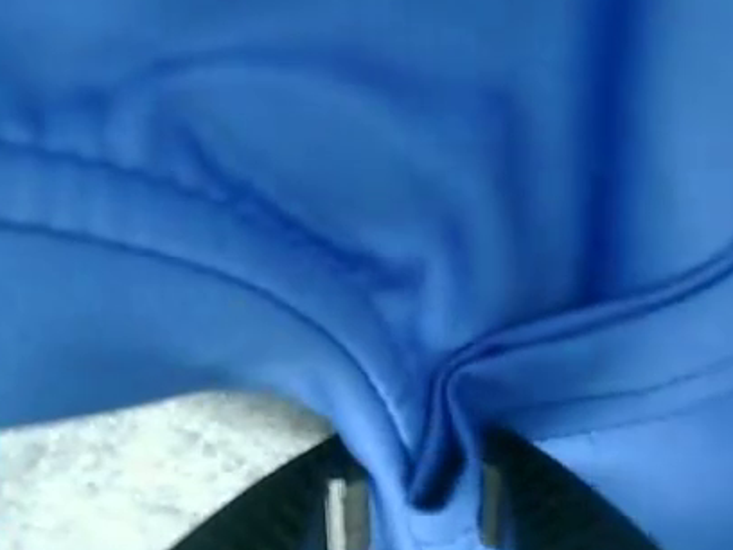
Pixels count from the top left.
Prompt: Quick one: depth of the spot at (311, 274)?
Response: 11.2 cm

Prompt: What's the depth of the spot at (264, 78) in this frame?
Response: 10.4 cm

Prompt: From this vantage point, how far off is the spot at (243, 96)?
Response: 10.4 cm

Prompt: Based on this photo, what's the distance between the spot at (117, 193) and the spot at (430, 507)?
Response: 6.2 cm

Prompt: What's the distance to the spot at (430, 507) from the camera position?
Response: 12.0 cm

